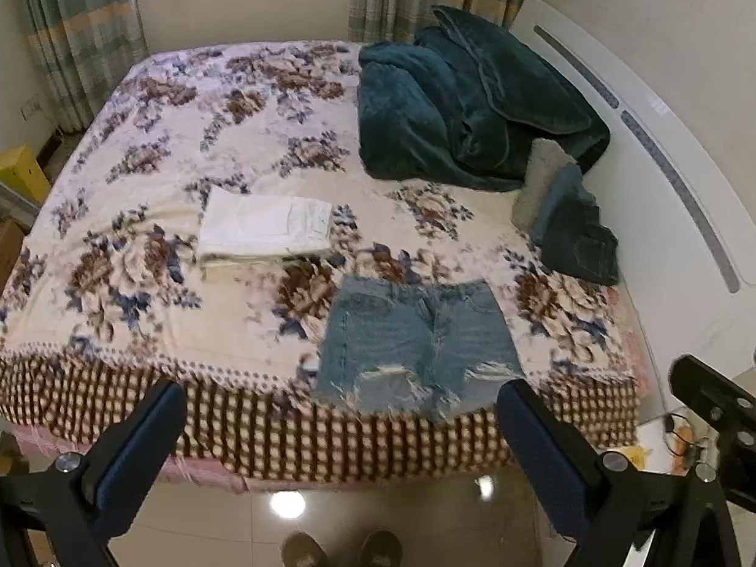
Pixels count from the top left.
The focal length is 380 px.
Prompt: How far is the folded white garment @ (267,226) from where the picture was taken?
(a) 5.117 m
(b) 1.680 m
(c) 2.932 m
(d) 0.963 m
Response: (d) 0.963 m

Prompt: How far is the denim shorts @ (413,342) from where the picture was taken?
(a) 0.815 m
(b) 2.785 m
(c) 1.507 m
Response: (a) 0.815 m

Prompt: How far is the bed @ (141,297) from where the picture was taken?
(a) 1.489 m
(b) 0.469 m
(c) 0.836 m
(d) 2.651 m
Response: (c) 0.836 m

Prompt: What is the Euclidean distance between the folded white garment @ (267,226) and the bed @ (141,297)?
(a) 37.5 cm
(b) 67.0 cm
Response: (a) 37.5 cm

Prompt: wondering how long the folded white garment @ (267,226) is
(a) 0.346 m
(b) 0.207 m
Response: (a) 0.346 m

